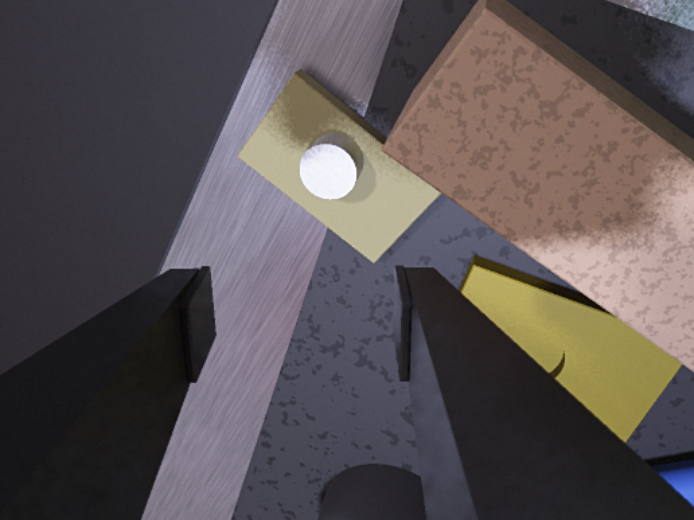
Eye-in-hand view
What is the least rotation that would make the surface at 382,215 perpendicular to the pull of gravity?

0°

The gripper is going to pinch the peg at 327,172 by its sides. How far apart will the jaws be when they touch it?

2 cm

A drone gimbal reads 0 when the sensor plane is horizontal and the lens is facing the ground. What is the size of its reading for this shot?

32°

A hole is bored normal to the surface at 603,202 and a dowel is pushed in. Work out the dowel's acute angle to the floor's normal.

0°

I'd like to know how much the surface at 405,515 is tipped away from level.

90°

